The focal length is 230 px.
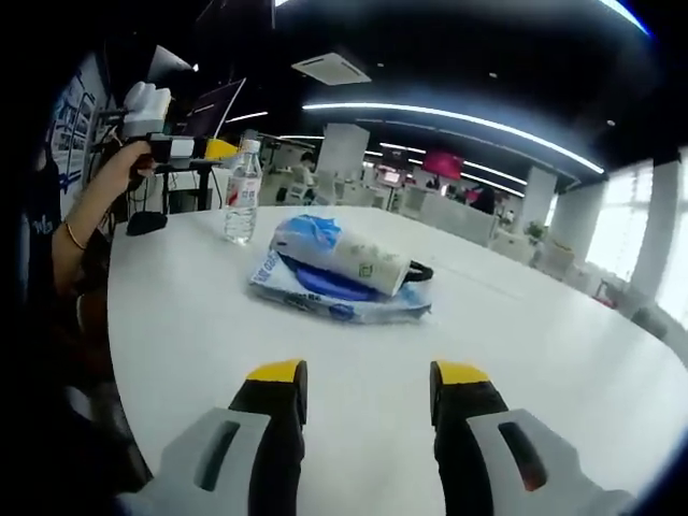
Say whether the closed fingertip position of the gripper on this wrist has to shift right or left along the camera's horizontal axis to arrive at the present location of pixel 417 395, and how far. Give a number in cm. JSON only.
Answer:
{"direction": "right", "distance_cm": 3.4}

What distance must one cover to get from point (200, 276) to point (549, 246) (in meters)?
3.380

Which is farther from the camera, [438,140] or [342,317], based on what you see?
[438,140]

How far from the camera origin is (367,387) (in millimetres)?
165

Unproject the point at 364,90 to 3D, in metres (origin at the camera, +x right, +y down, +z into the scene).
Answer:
(0.015, -3.261, 3.383)

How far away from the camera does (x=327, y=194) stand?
3.141 metres

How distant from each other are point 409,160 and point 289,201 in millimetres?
2393

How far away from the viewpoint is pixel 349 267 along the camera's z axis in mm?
267

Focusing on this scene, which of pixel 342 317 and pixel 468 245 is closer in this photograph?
pixel 342 317

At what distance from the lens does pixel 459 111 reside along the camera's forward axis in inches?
123.16

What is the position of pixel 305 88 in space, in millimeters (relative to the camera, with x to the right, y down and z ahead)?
(-1184, -3561, 3502)

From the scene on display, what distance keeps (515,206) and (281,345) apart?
17.786 feet

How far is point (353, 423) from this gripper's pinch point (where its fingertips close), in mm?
59

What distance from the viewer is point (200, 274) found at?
0.797 feet

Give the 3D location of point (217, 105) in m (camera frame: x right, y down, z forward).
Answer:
(-0.430, -0.465, 0.442)

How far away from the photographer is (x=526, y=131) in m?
2.698

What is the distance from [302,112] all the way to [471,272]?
4.990 m

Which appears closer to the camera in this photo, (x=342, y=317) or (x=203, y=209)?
(x=342, y=317)

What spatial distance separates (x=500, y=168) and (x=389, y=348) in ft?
17.082

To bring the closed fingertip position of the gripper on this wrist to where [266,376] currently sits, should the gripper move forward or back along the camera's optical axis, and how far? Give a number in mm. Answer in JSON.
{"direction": "back", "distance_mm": 43}

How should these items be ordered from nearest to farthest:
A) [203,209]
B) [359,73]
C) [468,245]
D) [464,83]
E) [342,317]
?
[342,317], [203,209], [468,245], [464,83], [359,73]

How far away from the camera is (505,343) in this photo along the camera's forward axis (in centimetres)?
26.2

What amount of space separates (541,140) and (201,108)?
454.0 centimetres

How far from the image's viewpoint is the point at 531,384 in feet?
0.611

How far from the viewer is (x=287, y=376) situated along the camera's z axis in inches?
3.41

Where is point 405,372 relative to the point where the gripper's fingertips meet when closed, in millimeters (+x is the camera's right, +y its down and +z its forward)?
(27, 44, 63)

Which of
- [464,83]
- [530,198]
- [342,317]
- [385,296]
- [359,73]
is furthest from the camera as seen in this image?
[530,198]
